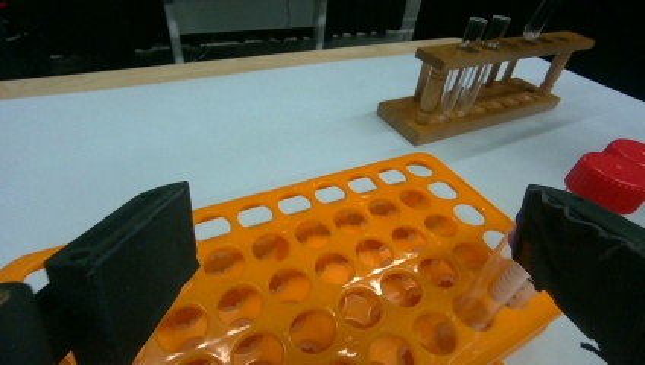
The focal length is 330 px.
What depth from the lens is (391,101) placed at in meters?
0.365

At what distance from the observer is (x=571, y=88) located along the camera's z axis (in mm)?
481

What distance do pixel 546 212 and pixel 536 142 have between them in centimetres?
33.7

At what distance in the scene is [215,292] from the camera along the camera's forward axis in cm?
14.0

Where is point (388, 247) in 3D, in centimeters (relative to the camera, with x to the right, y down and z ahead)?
(3.3, 3.2, 16.7)

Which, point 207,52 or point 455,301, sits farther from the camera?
point 207,52

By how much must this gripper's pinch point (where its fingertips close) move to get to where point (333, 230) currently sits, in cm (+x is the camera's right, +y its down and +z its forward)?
(-0.4, 1.7, 5.7)

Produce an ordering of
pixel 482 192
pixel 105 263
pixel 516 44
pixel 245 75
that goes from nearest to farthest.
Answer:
1. pixel 105 263
2. pixel 482 192
3. pixel 516 44
4. pixel 245 75

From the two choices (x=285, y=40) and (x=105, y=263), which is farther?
(x=285, y=40)

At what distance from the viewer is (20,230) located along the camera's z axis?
0.211m

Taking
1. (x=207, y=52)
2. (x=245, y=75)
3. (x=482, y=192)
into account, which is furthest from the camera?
(x=207, y=52)

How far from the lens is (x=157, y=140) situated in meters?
0.296

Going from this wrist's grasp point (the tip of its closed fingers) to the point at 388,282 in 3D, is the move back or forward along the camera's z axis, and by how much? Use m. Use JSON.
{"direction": "forward", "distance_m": 0.042}

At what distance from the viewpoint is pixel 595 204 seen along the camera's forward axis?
0.240 ft

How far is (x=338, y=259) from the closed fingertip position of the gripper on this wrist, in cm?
5.7

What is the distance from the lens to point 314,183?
0.648 ft

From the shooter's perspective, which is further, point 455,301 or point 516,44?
point 516,44

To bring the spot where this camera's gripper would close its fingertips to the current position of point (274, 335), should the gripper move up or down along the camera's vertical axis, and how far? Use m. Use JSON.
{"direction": "down", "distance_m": 0.052}

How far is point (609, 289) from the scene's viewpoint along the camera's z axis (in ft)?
0.204

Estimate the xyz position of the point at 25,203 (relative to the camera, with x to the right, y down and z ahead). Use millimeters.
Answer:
(-207, 14, 229)

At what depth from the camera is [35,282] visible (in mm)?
183

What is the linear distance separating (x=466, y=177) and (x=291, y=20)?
1.746 m

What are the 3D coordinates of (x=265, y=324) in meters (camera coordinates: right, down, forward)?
(-0.023, 0.056, 0.131)

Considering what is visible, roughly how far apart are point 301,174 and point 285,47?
2101 millimetres

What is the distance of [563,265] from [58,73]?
214.6cm

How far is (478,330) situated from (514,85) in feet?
1.300

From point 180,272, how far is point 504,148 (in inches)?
13.70
